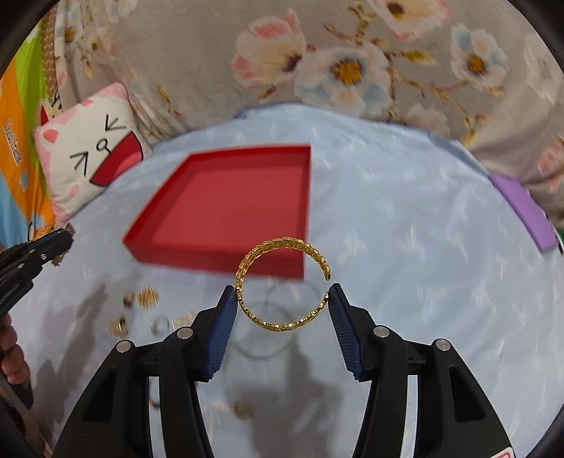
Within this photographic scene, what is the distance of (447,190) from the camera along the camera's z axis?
12.35 inches

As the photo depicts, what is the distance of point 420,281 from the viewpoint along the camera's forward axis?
216mm

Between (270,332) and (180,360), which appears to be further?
(270,332)

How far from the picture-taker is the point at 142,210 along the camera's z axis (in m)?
0.274

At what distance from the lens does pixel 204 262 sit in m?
0.233

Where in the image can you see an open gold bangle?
[282,282]

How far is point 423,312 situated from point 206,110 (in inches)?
24.95

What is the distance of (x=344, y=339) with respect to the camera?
0.291 ft

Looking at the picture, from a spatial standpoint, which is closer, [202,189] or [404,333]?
[404,333]

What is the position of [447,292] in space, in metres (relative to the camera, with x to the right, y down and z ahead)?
(0.195, 0.066, 0.200)

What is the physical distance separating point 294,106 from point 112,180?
1.711ft

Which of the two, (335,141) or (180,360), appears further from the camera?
(335,141)

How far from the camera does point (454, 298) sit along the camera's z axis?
19.2 centimetres

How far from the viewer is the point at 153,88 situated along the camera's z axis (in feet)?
1.383

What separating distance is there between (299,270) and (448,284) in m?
0.187

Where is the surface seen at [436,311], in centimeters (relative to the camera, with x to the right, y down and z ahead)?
(17.0, 8.3, 18.8)

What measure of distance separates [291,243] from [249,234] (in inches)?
6.30

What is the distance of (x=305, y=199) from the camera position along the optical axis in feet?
1.075
